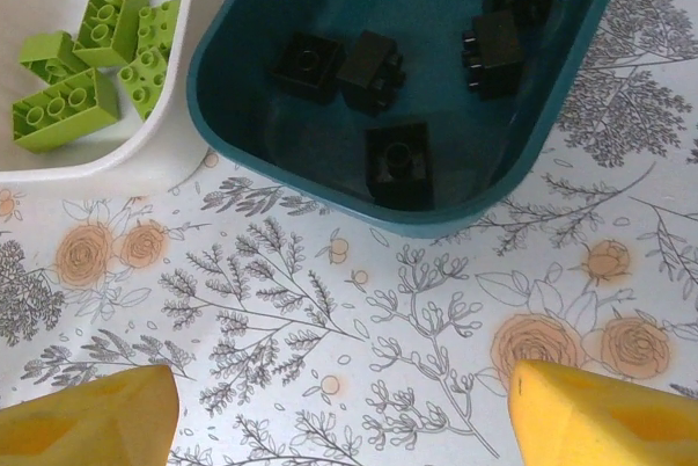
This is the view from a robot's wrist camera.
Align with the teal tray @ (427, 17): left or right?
right
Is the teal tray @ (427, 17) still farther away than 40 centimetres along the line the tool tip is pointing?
no
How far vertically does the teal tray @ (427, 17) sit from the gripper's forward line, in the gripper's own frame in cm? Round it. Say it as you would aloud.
up by six centimetres
